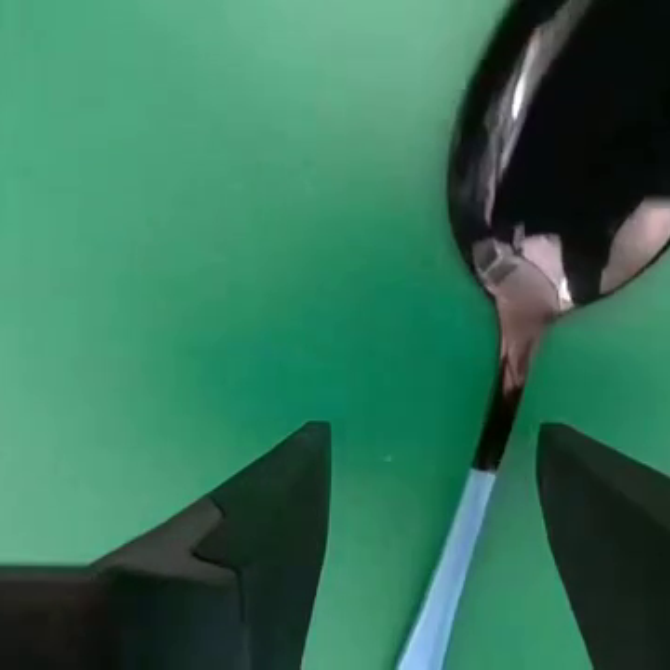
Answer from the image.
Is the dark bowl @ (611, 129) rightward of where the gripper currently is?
yes
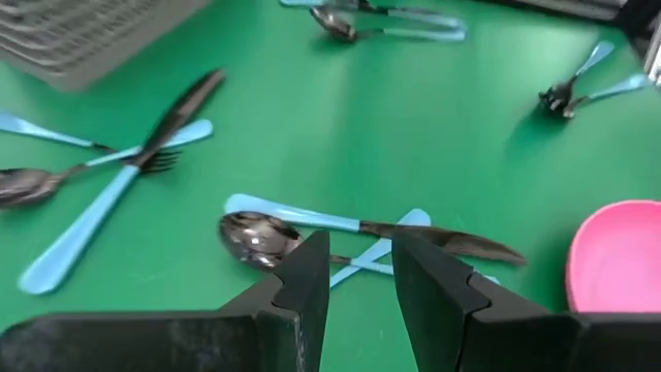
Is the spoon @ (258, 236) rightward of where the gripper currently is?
no
